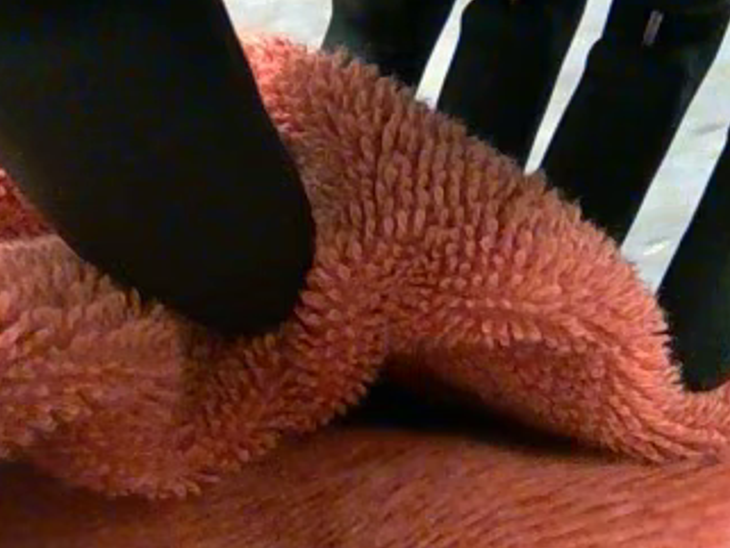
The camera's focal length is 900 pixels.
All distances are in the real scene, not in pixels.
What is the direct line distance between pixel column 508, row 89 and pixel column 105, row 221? roughly 0.087 m
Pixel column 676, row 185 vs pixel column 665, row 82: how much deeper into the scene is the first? roughly 0.375 m
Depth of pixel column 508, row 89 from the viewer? roughly 0.150 m
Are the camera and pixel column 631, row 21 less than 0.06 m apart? nope
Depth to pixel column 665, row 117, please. roughly 0.149 m
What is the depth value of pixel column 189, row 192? roughly 0.080 m
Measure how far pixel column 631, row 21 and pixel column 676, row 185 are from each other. roughly 0.403 m
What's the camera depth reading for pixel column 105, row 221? roughly 0.081 m
